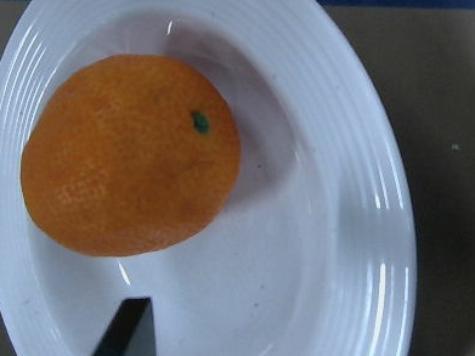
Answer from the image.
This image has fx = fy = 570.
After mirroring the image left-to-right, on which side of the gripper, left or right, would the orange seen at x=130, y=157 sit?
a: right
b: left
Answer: a
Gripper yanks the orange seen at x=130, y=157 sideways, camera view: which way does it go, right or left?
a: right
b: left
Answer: a
